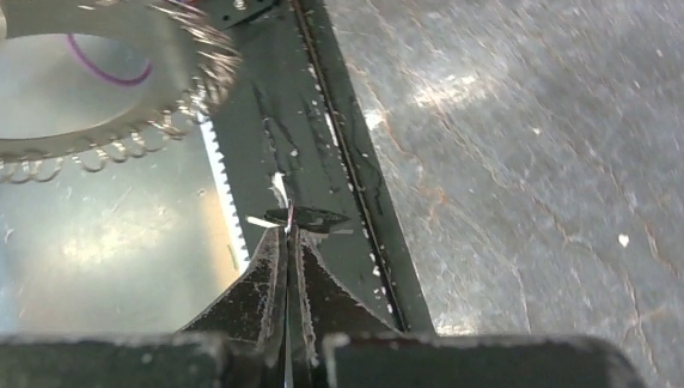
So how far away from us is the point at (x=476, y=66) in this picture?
425 mm
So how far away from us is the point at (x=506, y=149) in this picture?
415 mm
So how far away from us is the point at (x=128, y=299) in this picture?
519 mm
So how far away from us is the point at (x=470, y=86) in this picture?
426 mm
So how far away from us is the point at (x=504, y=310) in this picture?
411 mm
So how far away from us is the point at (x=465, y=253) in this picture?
421 mm
